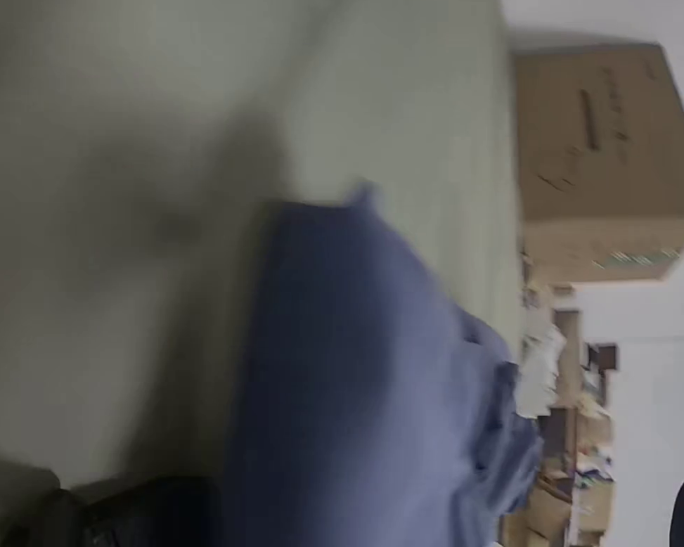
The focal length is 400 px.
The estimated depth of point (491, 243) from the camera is 47 cm.
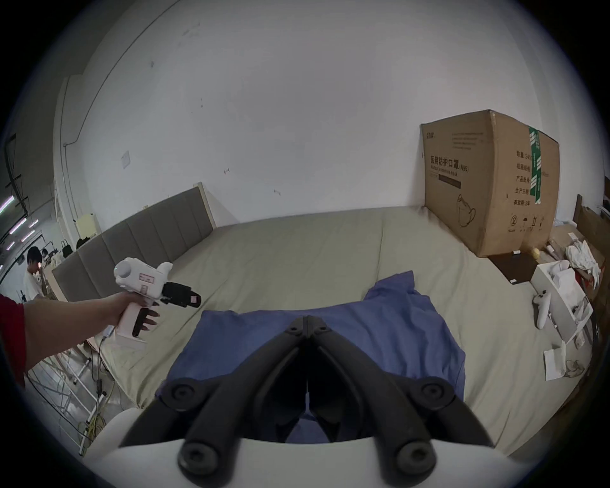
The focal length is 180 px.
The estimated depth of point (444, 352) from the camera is 24 cm.
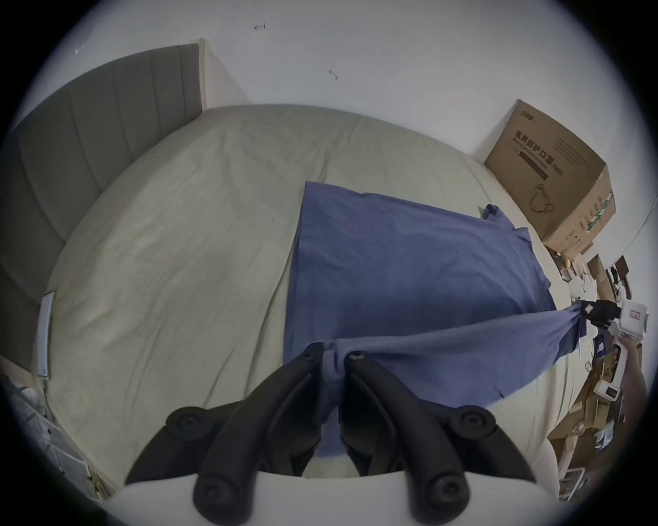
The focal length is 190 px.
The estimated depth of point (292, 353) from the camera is 17 cm.
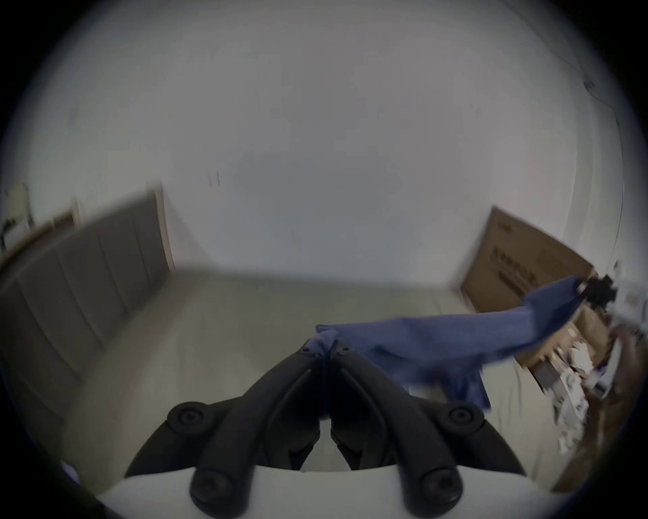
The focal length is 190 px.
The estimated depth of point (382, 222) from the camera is 73 cm.
